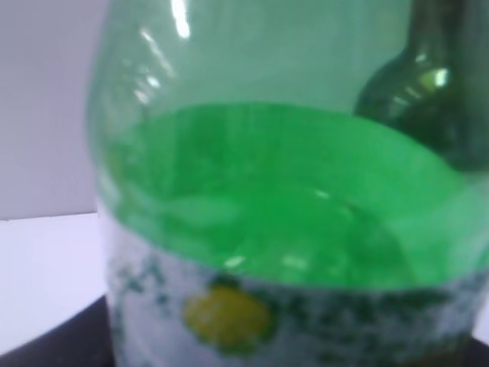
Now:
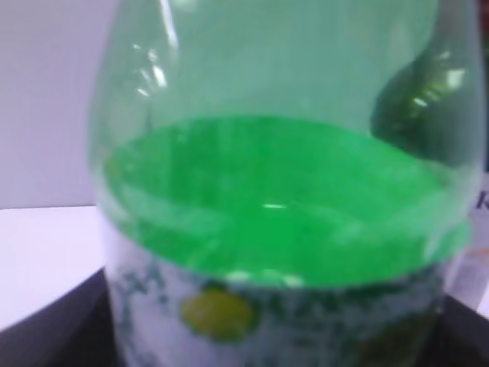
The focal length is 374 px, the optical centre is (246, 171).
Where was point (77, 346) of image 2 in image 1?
on the gripper
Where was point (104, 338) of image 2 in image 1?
on the gripper
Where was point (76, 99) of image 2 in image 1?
[74, 117]
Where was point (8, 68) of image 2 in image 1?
[6, 91]
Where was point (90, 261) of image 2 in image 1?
[93, 277]
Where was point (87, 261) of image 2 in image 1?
[90, 277]
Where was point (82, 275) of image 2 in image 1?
[84, 292]
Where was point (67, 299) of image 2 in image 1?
on the gripper
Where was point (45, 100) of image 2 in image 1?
[45, 120]
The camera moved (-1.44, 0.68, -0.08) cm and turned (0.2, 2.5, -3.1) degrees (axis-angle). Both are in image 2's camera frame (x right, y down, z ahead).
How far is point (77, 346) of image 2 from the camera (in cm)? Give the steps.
Match in image 1: it moves with the camera, so can't triangulate
Depth by eye ≈ 7.3 cm
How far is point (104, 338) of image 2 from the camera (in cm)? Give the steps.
Match in image 1: it moves with the camera, so can't triangulate
Depth by eye ≈ 8.5 cm
